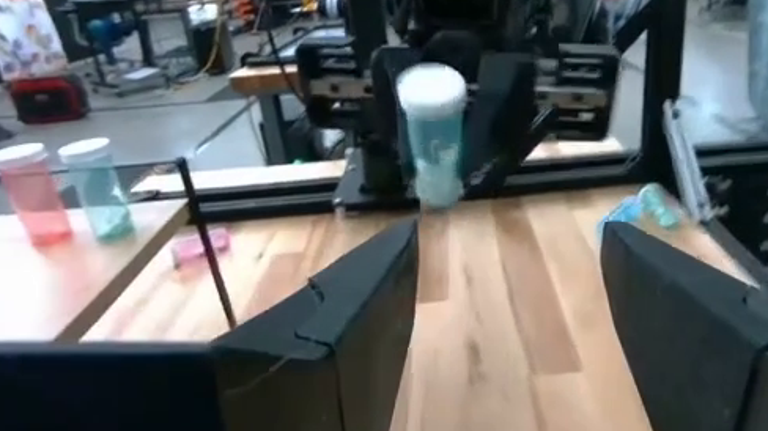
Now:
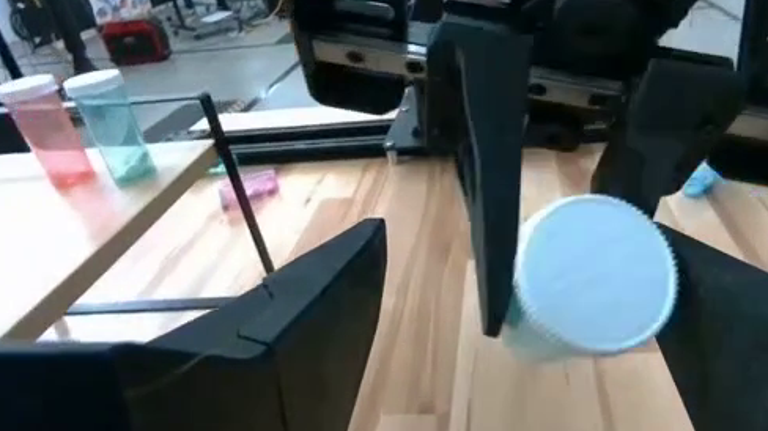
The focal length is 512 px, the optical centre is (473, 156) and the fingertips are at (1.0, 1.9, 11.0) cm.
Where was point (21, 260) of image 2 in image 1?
[16, 312]
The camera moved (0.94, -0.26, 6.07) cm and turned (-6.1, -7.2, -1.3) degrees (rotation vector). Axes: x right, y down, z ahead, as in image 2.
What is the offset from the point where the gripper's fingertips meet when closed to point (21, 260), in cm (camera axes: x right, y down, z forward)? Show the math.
Match in image 1: (16, 312)
Lens distortion: small
Corrected for the turn = (16, 312) rotated by (6.1, 7.2, 1.3) degrees = (127, 234)
Shift in x = 127 - 21 = 106 px
Pixels from centre = 127 - 473 = -346 px
Depth = (focal length · move right - pixels from centre · move ahead) / shift = (512 · 0.94 - (-346) · 6.07) / 106 = (481.28 - (-2100.22)) / 106 = 2581.5 / 106 = 24.4 cm
Right of the camera ≈ -21.9 cm
Down from the camera ≈ 5.0 cm
From the fingertips = (right, down, depth) - fingertips = (-21.9, 5.0, 24.4) - (1.0, 1.9, 11.0) = (-22.9, 3.1, 13.4) cm
If I closed now, would that point be between the fingertips? no
